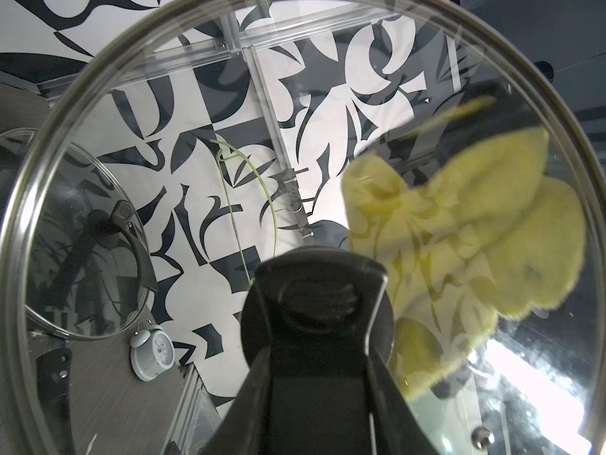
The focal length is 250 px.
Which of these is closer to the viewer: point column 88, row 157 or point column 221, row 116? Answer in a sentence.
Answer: Of point column 88, row 157 and point column 221, row 116, the shallower in depth is point column 88, row 157.
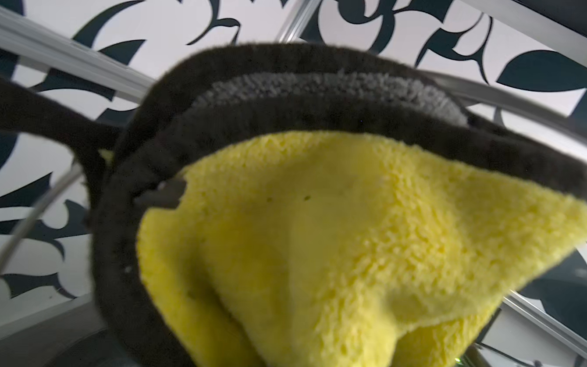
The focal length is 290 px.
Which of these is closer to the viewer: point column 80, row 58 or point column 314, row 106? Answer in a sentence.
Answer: Of point column 80, row 58 and point column 314, row 106, the shallower in depth is point column 314, row 106.
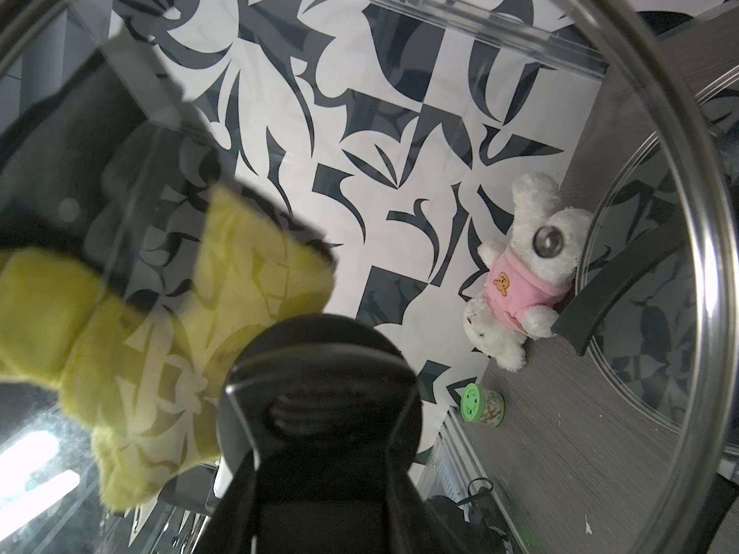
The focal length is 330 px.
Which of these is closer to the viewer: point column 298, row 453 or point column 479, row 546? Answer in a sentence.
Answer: Of point column 298, row 453 and point column 479, row 546, the shallower in depth is point column 298, row 453.
